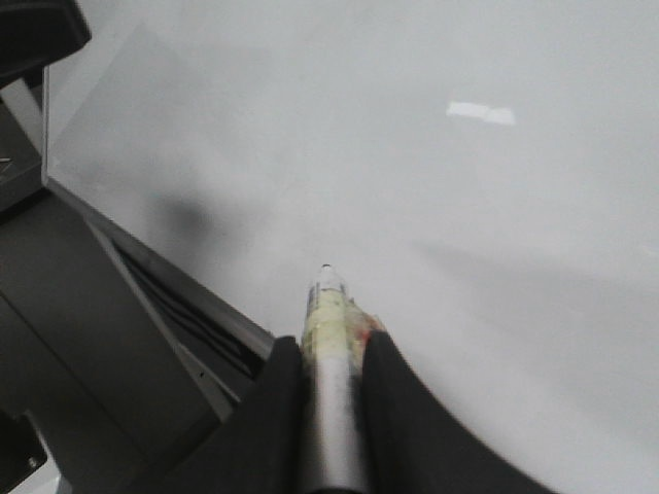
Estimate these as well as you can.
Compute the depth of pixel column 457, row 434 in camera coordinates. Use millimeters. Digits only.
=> 75
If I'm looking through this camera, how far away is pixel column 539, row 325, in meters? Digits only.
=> 0.23
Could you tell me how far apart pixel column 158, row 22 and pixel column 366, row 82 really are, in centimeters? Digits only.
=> 29
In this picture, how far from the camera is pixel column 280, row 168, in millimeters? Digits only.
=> 354
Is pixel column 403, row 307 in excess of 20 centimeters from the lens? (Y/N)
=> Y
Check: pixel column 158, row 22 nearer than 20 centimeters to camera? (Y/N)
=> N
